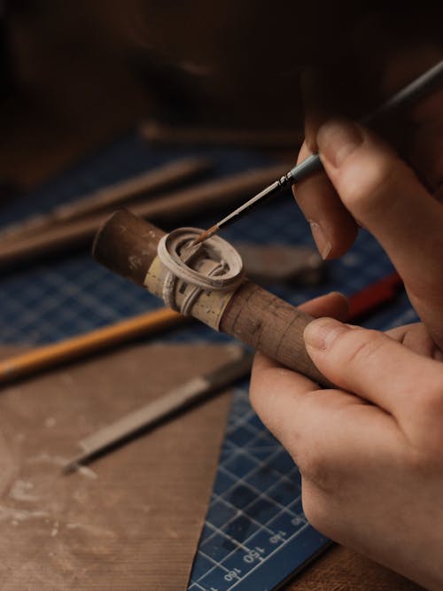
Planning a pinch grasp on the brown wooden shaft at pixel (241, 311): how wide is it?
1.7 centimetres
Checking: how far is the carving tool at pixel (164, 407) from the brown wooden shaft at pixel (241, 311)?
8.2 centimetres
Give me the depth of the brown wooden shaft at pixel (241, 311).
38.7 centimetres
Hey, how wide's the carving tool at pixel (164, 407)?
0.7 centimetres
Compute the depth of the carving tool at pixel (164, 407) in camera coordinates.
45.5 centimetres
